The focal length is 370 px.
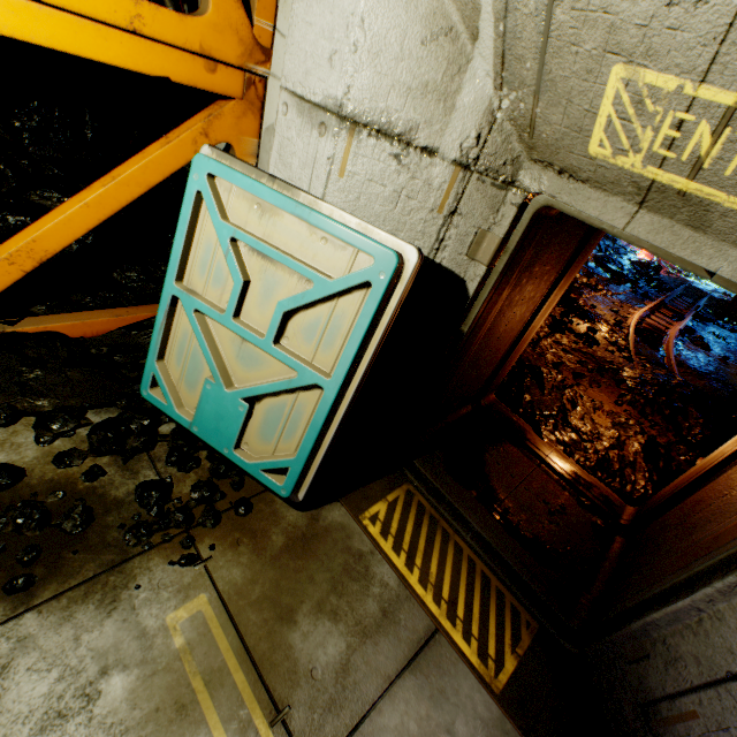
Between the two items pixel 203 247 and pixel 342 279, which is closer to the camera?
pixel 342 279

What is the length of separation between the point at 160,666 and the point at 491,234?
3.08 m

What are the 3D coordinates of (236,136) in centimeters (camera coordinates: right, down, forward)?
(-115, -202, 320)

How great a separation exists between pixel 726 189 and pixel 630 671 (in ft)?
8.84

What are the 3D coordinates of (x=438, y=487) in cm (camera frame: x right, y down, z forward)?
(62, 106, 329)

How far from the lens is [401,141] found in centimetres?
212

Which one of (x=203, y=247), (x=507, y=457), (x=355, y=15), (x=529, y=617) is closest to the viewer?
(x=355, y=15)

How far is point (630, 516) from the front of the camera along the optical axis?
3.71 meters

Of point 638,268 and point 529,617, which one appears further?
point 638,268

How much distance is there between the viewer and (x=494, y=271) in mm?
2465

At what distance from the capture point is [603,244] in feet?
47.0

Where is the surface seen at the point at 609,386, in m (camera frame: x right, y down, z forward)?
(3.84, 0.28, 5.86)

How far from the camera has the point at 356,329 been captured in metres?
2.16

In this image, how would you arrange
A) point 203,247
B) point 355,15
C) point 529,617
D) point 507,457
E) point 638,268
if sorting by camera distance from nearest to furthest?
point 355,15, point 203,247, point 529,617, point 507,457, point 638,268

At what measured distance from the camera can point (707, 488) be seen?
2.91 metres

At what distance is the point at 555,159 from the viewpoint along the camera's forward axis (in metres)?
1.93

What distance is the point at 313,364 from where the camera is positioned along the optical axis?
240 centimetres

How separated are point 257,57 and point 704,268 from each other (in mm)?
3401

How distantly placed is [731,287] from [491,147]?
136 centimetres

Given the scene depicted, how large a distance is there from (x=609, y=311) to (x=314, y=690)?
10.0 metres

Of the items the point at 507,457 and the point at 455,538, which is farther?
the point at 507,457

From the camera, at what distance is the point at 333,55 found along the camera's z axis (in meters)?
2.02

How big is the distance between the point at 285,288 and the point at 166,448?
166 centimetres
